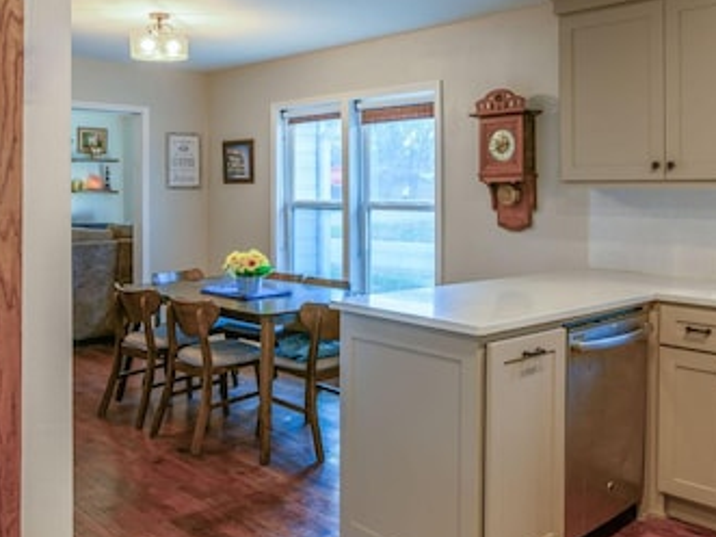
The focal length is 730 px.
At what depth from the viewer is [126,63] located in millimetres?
5853

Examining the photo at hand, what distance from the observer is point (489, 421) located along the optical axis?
227cm

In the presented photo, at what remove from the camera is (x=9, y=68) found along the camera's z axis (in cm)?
175

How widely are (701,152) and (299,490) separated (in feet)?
7.39

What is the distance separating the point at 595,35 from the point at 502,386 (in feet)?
6.12

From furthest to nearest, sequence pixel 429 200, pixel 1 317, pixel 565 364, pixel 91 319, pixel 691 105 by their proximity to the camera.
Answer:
1. pixel 91 319
2. pixel 429 200
3. pixel 691 105
4. pixel 565 364
5. pixel 1 317

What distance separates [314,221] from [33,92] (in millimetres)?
3953

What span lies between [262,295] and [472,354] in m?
2.06

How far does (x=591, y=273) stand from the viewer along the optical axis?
359cm

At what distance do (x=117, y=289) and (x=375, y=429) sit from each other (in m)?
2.33

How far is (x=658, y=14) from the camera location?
120 inches

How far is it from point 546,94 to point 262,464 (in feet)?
7.88

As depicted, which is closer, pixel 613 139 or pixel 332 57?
pixel 613 139

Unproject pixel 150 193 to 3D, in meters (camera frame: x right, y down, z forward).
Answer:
(-1.73, -0.64, 6.14)

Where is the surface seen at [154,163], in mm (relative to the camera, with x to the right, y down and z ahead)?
(-1703, -893, 6149)

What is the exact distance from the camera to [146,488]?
3340mm

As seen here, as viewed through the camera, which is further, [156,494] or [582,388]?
[156,494]

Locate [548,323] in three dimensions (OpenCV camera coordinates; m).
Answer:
(0.64, 0.18, 2.44)

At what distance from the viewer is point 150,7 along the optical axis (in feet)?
13.1

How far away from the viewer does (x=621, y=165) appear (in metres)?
3.26

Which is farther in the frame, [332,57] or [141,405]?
[332,57]

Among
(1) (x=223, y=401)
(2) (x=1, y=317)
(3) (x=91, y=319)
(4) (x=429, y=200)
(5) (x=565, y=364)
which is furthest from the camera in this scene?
(3) (x=91, y=319)

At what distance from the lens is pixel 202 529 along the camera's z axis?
2.97m
